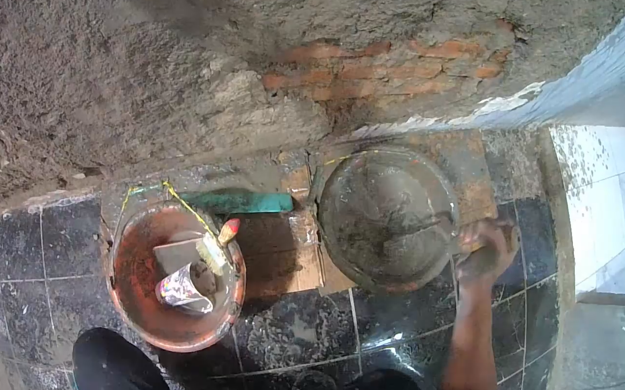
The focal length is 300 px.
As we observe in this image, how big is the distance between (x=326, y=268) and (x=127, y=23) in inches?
25.36

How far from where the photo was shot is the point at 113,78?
0.314 meters

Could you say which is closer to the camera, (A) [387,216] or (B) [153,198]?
(A) [387,216]

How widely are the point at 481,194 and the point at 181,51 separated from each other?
851 millimetres

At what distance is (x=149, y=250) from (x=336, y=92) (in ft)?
1.733

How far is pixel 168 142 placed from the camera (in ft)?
1.867

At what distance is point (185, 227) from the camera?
0.629 metres

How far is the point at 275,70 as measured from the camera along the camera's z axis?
1.419 ft

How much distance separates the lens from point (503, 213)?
0.820m

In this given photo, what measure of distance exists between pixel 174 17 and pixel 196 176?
0.518 m

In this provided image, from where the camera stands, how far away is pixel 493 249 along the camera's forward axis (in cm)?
36.2

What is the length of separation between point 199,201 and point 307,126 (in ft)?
1.013

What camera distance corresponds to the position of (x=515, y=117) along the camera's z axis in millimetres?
763

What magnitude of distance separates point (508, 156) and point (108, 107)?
108.7 cm

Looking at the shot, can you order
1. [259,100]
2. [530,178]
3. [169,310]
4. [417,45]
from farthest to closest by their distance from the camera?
[530,178]
[169,310]
[259,100]
[417,45]

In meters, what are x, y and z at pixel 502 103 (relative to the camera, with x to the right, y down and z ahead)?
(0.492, -0.237, 0.635)

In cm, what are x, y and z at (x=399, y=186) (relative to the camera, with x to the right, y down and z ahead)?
(19.2, -1.9, 64.3)

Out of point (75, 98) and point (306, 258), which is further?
point (306, 258)

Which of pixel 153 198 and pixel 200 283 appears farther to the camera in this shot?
pixel 153 198

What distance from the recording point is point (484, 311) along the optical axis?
0.366m

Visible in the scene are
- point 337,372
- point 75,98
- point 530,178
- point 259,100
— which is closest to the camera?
point 75,98

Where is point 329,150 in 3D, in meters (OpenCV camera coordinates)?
(0.045, -0.116, 0.780)

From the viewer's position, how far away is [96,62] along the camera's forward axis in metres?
0.271
